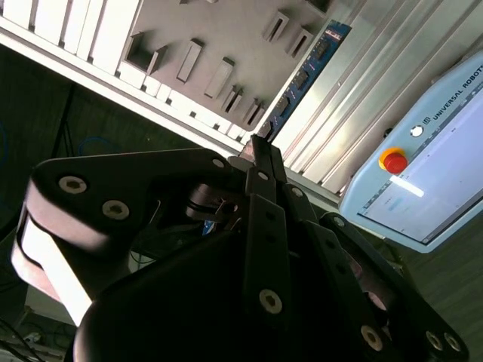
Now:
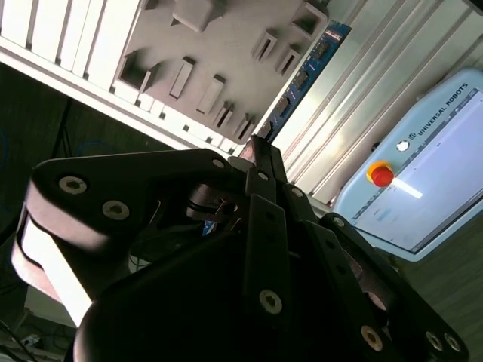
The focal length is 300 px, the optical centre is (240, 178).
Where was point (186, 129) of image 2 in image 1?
[192, 115]
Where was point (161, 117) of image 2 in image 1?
[168, 102]
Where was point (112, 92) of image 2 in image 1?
[117, 76]
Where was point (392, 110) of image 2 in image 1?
[405, 95]
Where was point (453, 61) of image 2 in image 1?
[470, 42]
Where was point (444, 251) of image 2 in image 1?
[447, 248]
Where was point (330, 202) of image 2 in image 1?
[339, 191]
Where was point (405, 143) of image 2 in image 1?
[419, 128]
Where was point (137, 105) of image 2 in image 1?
[143, 90]
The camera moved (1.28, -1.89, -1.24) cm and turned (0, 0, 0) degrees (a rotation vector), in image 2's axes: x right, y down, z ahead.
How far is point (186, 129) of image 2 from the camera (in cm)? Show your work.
Match in image 1: (192, 115)
Lens distortion: small
With the camera's turn undone = (192, 115) rotated by (0, 0, 0) degrees = (192, 115)
Disparity in y = 115 − 129 = -14 px
Pixels from centre = 115 − 178 = -63 px
Depth = (focal length × move down − pixels from centre × move ahead) / disparity = (300 × (-1.89) − (-63) × (-1.24)) / (-14) = (-567 − 78.12) / (-14) = -645.12 / (-14) = 46.1 cm
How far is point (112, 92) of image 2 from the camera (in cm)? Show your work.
Match in image 1: (117, 76)
Lens distortion: small
With the camera's turn undone = (117, 76) rotated by (0, 0, 0) degrees = (117, 76)
Disparity in y = 76 − 92 = -16 px
Pixels from centre = 76 − 178 = -102 px
Depth = (focal length × move down − pixels from centre × move ahead) / disparity = (300 × (-1.89) − (-102) × (-1.24)) / (-16) = (-567 − 126.48) / (-16) = -693.48 / (-16) = 43.3 cm
